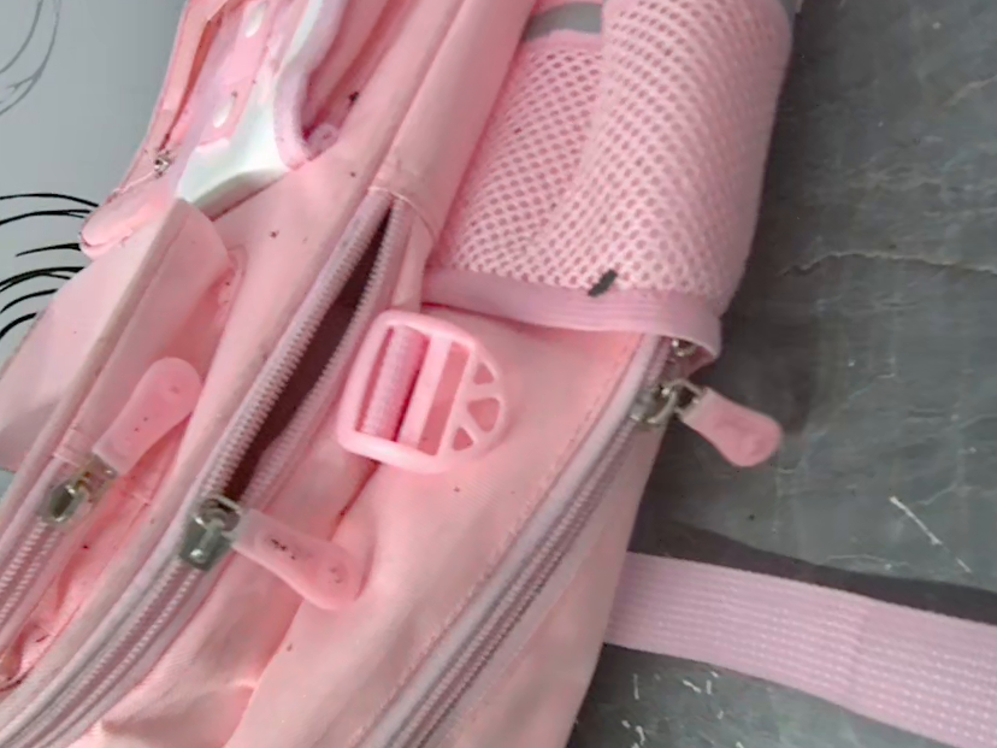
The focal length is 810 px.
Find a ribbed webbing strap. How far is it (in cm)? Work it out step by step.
Pixel: (948, 702)
Endpoints: (933, 740), (963, 619)
Size in the image = √((963 - 933)² + (740 - 619)²) = 125 px
Physical size ≈ 2.7 cm
Distance from the camera = focal length × physical size / size in the image = 810 × 2.7 / 125 = 17.5 cm
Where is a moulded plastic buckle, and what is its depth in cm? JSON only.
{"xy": [426, 389], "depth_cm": 18.5}
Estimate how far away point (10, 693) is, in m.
0.204
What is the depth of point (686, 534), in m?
0.243
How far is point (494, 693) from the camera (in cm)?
19.8
